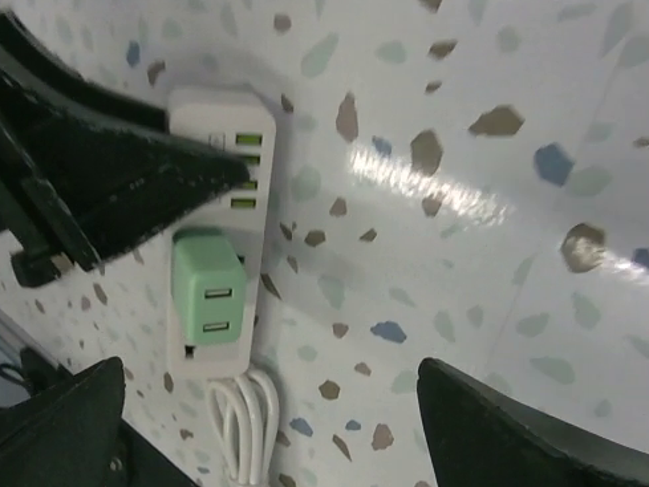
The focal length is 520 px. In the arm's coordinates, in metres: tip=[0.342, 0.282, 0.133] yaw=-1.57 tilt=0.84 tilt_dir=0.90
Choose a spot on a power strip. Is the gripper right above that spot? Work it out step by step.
Power strip: pixel (230, 120)
Where the gripper would land: (445, 272)
Error right in the image ≈ -0.091 m
Error up in the image ≈ 0.062 m
Image right, in the arm's axes = (cos(yaw), sin(yaw)) = (cos(-1.57), sin(-1.57)) = (0.001, -1.000)
Image up, in the arm's axes = (-sin(yaw), cos(yaw)) = (1.000, 0.001)
Move = error right * image right + error up * image up = -0.091 * (0.001, -1.000) + 0.062 * (1.000, 0.001) = (0.062, 0.091) m
Goal = tip + move = (0.342, 0.282) + (0.062, 0.091) = (0.404, 0.373) m
Distance to move = sqrt(0.062^2 + 0.091^2) = 0.110 m
Lined up (within 0.02 m)? 0.110 >= 0.02, so no
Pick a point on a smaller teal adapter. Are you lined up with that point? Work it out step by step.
Smaller teal adapter: pixel (209, 274)
Where the gripper would land: (445, 272)
Error right in the image ≈ -0.072 m
Error up in the image ≈ 0.002 m
Image right, in the arm's axes = (cos(yaw), sin(yaw)) = (cos(-1.57), sin(-1.57)) = (0.001, -1.000)
Image up, in the arm's axes = (-sin(yaw), cos(yaw)) = (1.000, 0.001)
Move = error right * image right + error up * image up = -0.072 * (0.001, -1.000) + 0.002 * (1.000, 0.001) = (0.002, 0.072) m
Goal = tip + move = (0.342, 0.282) + (0.002, 0.072) = (0.344, 0.354) m
Distance to move = sqrt(0.002^2 + 0.072^2) = 0.072 m
Lined up (within 0.02 m)? 0.072 >= 0.02, so no
